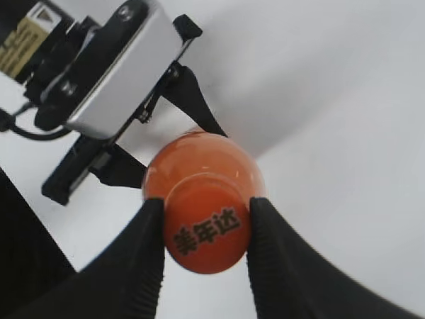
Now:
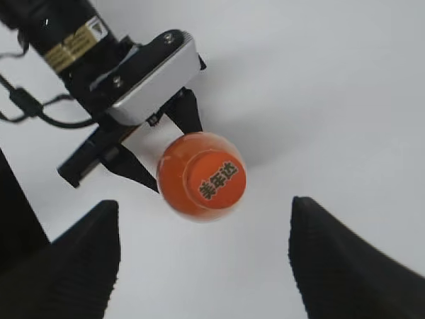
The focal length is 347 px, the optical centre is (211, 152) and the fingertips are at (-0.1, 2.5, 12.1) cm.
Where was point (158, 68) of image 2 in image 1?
[118, 59]
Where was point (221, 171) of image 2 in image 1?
[215, 219]
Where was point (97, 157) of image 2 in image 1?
[86, 167]
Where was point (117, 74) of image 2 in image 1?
[66, 77]
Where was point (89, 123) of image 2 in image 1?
[65, 133]
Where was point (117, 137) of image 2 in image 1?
[99, 144]
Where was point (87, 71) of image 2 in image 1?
[44, 72]
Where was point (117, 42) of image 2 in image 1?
[78, 27]
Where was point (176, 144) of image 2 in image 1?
[165, 153]
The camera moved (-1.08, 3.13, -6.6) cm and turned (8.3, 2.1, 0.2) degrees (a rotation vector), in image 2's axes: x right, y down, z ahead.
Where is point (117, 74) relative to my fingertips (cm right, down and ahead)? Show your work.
In image 1: (66, 77)
Lens distortion: small
With the camera's turn undone = (66, 77) rotated by (-8.3, -2.1, -0.2) degrees = (54, 128)
Parallax in x = 54 - 117 = -63 px
Pixels from centre = 54 - 211 = -157 px
Depth = (focal length * move right - pixels from centre * move ahead) / parallax = (347 * (-1.08) - (-157) * (-6.6)) / (-63) = (-374.76 - 1036.2) / (-63) = -1410.96 / (-63) = 22.4 cm
Right of the camera = (x - centre x) * depth / focal length = (117 - 211) * 22.4 / 347 = -6.1 cm
Down from the camera = (y - centre y) * depth / focal length = (74 - 152) * 22.4 / 347 = -5.0 cm
From the fingertips = (right, down, depth) - fingertips = (-6.1, -5.0, 22.4) - (-0.1, 2.5, 12.1) = (-6.0, -7.5, 10.3) cm
Would the fingertips close on that exact spot? no
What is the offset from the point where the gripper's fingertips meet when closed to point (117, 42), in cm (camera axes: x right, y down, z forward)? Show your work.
In image 1: (78, 27)
Lens distortion: small
With the camera's turn undone = (78, 27) rotated by (-8.3, -2.1, -0.2) degrees = (69, 80)
Parallax in x = 69 - 117 = -48 px
Pixels from centre = 69 - 211 = -142 px
Depth = (focal length * move right - pixels from centre * move ahead) / parallax = (347 * (-1.08) - (-142) * (-6.6)) / (-48) = (-374.76 - 937.2) / (-48) = -1311.96 / (-48) = 27.3 cm
Right of the camera = (x - centre x) * depth / focal length = (117 - 211) * 27.3 / 347 = -7.4 cm
Down from the camera = (y - centre y) * depth / focal length = (42 - 152) * 27.3 / 347 = -8.7 cm
From the fingertips = (right, down, depth) - fingertips = (-7.4, -8.7, 27.3) - (-0.1, 2.5, 12.1) = (-7.3, -11.2, 15.2) cm
Would the fingertips close on that exact spot? no
